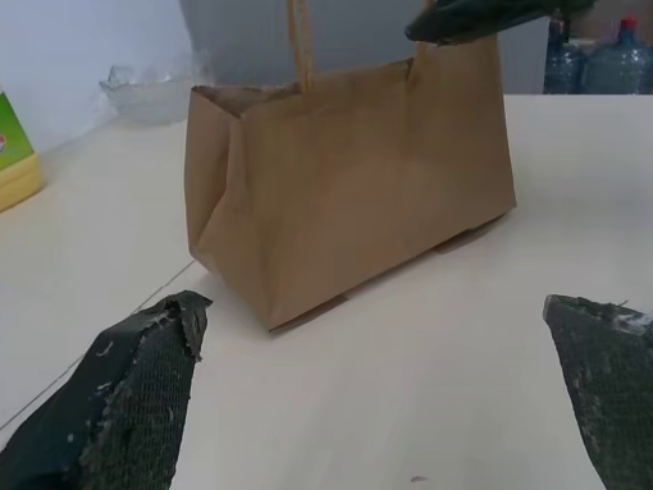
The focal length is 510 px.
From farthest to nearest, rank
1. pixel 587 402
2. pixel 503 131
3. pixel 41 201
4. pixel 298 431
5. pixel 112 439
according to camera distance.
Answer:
pixel 41 201, pixel 503 131, pixel 298 431, pixel 587 402, pixel 112 439

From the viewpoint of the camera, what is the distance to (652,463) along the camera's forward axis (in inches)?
2.64

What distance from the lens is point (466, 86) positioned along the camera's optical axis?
315 millimetres

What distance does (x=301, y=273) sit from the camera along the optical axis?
0.297 metres

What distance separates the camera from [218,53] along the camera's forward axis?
2.913 feet

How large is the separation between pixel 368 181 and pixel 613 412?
0.788 ft

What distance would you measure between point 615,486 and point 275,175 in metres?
0.225

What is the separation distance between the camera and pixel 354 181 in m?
0.302

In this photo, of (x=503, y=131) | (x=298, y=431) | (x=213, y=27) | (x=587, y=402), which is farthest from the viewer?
(x=213, y=27)

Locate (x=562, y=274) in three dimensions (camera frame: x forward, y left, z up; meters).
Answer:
(0.317, -0.150, -0.019)

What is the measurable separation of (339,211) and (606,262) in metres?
0.175

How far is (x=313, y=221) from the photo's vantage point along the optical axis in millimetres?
294

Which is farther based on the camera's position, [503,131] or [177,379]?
[503,131]

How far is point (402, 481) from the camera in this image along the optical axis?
21.7cm

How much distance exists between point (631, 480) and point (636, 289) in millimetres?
264

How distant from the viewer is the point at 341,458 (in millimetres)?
233

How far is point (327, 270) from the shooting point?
30.5 cm

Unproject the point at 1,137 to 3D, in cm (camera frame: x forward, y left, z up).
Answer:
(53.6, 34.0, 11.3)

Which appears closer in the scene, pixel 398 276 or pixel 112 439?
pixel 112 439

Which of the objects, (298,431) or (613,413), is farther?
(298,431)

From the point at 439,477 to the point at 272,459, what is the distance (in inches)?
3.11

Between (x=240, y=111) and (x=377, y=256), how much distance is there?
123 mm

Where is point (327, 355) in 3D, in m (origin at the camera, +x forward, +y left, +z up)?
(0.292, -0.001, -0.064)
